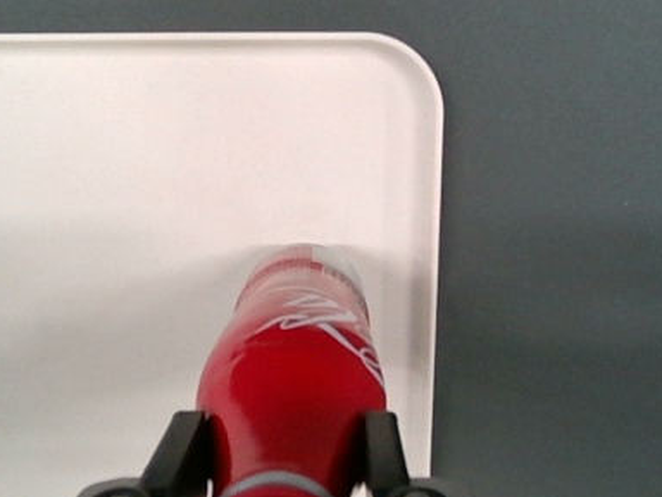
Check if the surface at (242, 435) is closer to camera than the surface at (204, 325).
Yes

